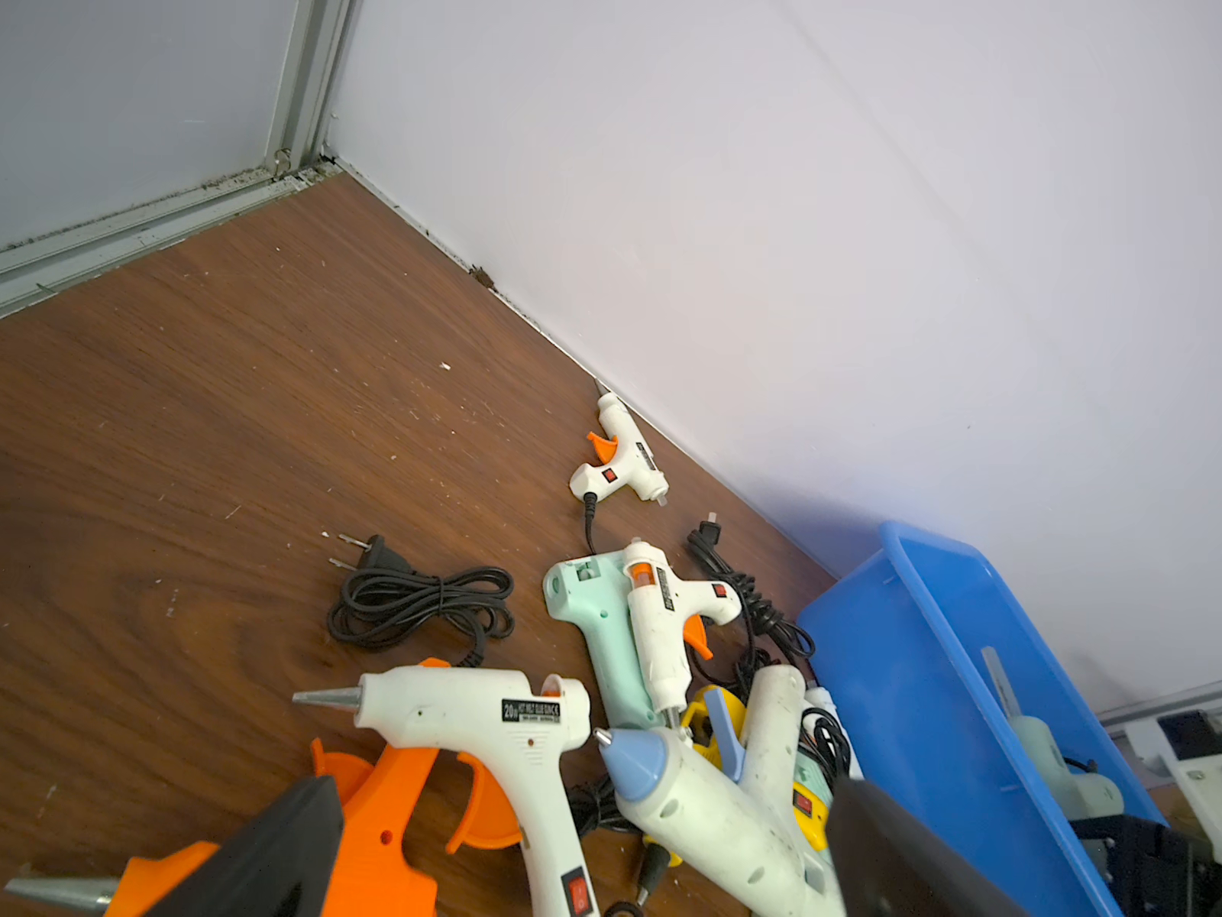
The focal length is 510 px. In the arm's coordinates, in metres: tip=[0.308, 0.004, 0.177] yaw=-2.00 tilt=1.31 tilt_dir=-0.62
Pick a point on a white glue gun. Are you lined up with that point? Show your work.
White glue gun: at (473, 711)
Where the gripper would land if lowered straight down: (313, 912)
Error right in the image ≈ 0.029 m
Error up in the image ≈ 0.059 m
Image right, in the arm's axes = (cos(yaw), sin(yaw)) = (cos(-2.00), sin(-2.00)) = (-0.416, -0.909)
Image up, in the arm's axes = (-sin(yaw), cos(yaw)) = (0.909, -0.416)
Move = error right * image right + error up * image up = 0.029 * (-0.416, -0.909) + 0.059 * (0.909, -0.416) = (0.042, -0.051) m
New position = tip + move = (0.308, 0.004) + (0.042, -0.051) = (0.350, -0.047) m
Distance to move = sqrt(0.042^2 + (-0.051)^2) = 0.066 m
Lined up (within 0.02 m)? 0.066 >= 0.02, so no
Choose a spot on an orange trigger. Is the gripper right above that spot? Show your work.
Orange trigger: at (489, 829)
Where the gripper would land if lowered straight down: (313, 912)
Error right in the image ≈ 0.052 m
Error up in the image ≈ 0.026 m
Image right, in the arm's axes = (cos(yaw), sin(yaw)) = (cos(-2.00), sin(-2.00)) = (-0.416, -0.909)
Image up, in the arm's axes = (-sin(yaw), cos(yaw)) = (0.909, -0.416)
Move = error right * image right + error up * image up = 0.052 * (-0.416, -0.909) + 0.026 * (0.909, -0.416) = (0.002, -0.058) m
New position = tip + move = (0.308, 0.004) + (0.002, -0.058) = (0.310, -0.054) m
Distance to move = sqrt(0.002^2 + (-0.058)^2) = 0.058 m
Lined up (within 0.02 m)? 0.058 >= 0.02, so no
